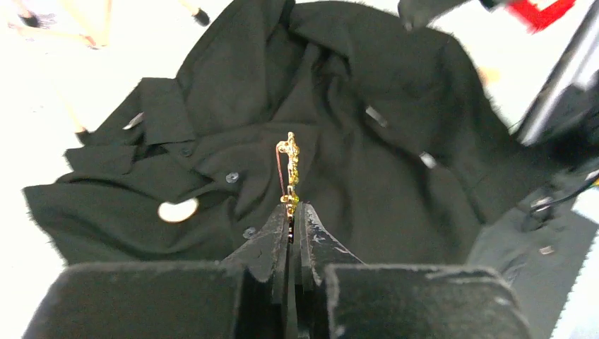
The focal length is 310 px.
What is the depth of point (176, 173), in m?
0.363
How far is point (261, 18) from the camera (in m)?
0.384
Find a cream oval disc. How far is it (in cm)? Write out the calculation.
Location: (173, 212)
Opposite edges: (158, 214), (196, 208)
Apparent size = √((196 - 158)² + (214 - 208)²) = 38 px
Real size ≈ 4.4 cm
Distance = focal length × real size / apparent size = 310 × 4.4 / 38 = 35.9 cm
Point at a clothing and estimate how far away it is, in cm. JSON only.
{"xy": [292, 66], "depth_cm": 43.1}
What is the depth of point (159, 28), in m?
0.472
